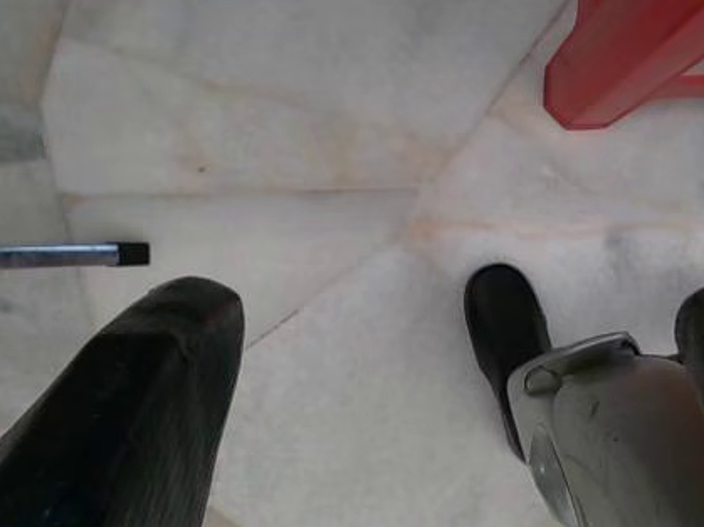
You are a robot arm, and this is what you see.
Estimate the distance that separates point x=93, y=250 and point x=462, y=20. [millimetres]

391 millimetres

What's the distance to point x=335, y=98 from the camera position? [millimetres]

645 millimetres

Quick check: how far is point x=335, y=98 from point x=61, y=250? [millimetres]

273 millimetres

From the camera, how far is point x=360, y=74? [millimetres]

642 millimetres

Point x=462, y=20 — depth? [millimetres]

628 millimetres

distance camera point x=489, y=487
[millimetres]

636 millimetres

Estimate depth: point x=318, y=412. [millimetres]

653 millimetres

